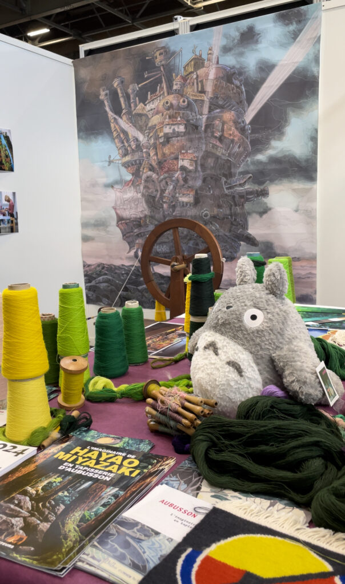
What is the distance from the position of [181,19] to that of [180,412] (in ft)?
11.7

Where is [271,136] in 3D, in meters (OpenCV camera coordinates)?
(0.71, -1.13, 3.23)

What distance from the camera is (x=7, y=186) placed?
3.48 meters

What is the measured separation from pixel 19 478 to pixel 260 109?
3.08 meters

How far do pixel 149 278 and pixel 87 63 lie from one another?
2.30 meters

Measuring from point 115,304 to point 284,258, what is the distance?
83.6 inches

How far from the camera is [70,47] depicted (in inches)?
320

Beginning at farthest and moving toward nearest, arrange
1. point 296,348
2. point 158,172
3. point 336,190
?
point 158,172
point 336,190
point 296,348

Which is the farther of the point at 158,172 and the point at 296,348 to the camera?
the point at 158,172

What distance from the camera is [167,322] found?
2203 millimetres

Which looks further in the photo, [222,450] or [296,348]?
[296,348]

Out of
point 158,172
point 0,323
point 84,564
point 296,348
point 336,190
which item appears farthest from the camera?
point 158,172

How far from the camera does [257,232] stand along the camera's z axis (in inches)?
133

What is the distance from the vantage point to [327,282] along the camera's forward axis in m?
3.22

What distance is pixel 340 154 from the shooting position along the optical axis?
3037 millimetres

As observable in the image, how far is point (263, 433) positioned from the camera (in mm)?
811

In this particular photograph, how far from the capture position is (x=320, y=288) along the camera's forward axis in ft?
10.7

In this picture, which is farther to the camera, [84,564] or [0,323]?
[0,323]

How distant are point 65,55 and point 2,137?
5.81 m

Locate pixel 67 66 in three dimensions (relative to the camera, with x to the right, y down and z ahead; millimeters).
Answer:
(-956, -2061, 4090)

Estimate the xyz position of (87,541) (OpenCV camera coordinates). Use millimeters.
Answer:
(-125, 366, 657)

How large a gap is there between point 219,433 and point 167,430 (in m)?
0.18

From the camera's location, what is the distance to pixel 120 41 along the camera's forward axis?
390 centimetres
